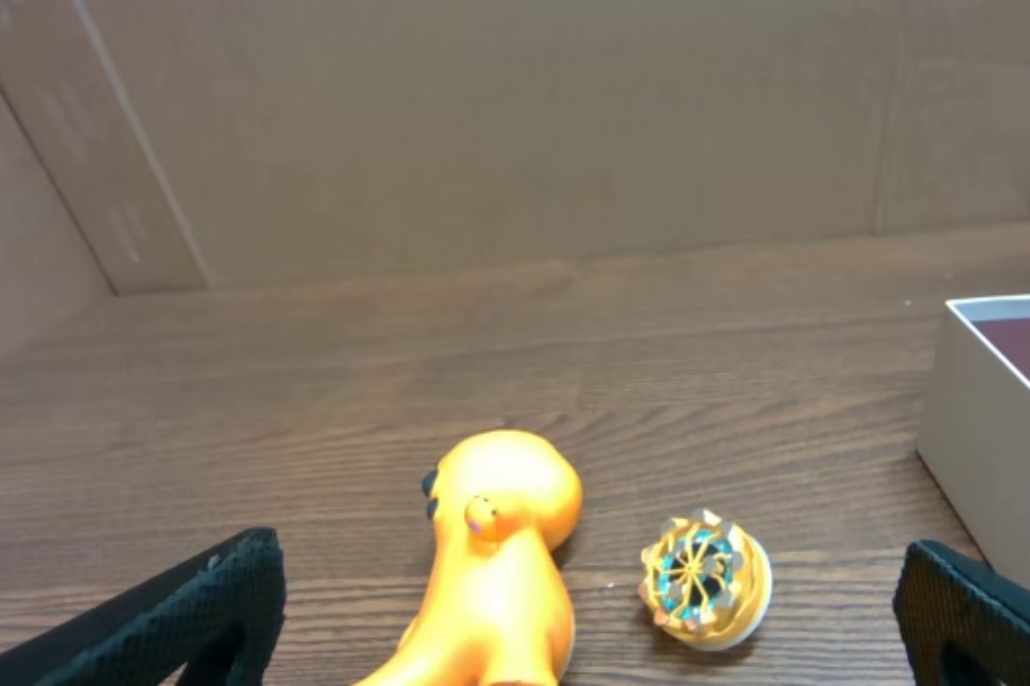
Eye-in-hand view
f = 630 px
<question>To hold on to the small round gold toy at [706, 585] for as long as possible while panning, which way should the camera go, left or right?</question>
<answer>Right</answer>
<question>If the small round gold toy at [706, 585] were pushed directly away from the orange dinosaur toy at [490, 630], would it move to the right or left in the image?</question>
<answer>Right</answer>
